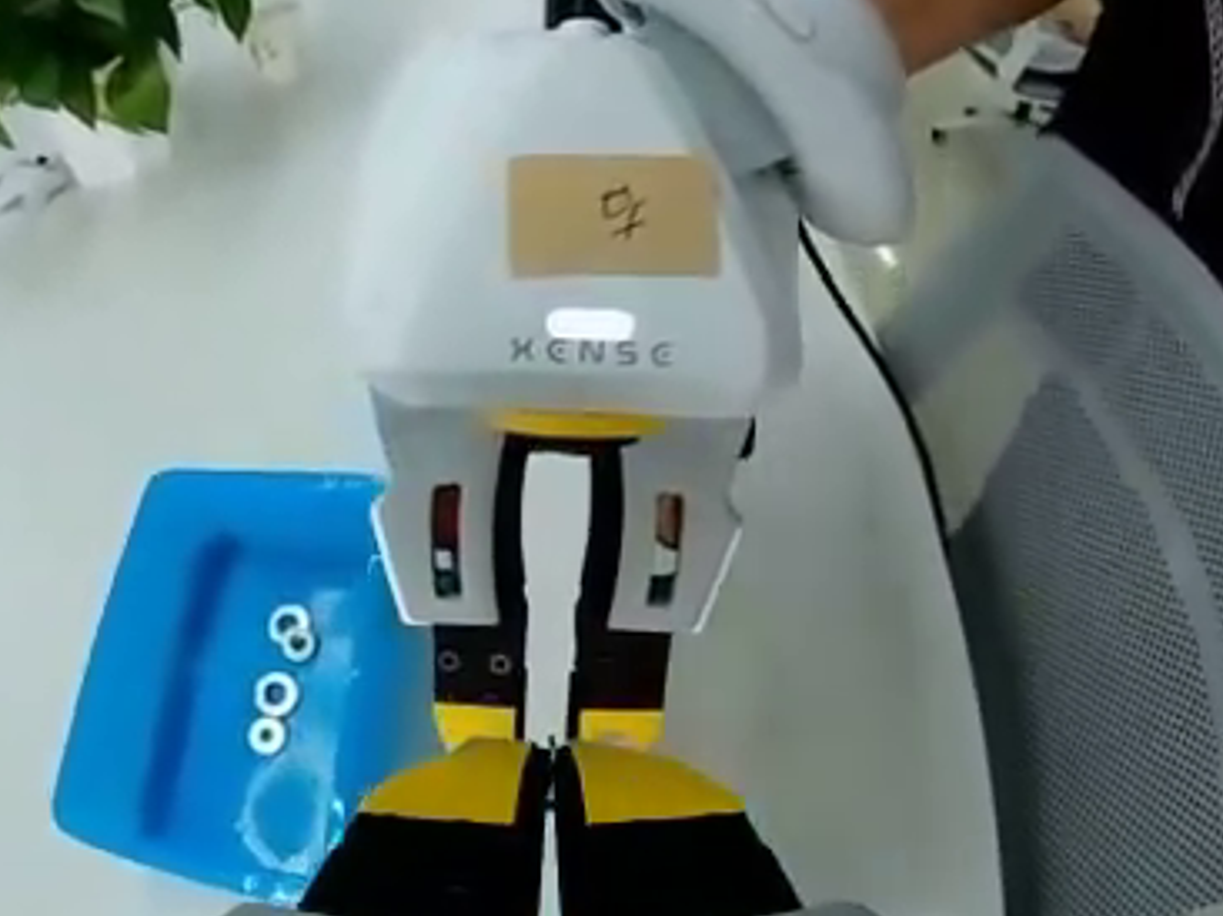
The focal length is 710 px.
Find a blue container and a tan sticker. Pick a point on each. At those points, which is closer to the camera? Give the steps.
Blue container: pixel (172, 787), depth ≈ 24.0 cm
Tan sticker: pixel (586, 212), depth ≈ 8.0 cm
Comparison: 8.0 < 24.0
Closer: tan sticker
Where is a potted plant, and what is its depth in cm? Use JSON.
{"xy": [51, 28], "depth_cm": 38.5}
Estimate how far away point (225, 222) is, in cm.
50.1
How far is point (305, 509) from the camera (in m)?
0.291
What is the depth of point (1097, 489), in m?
0.258
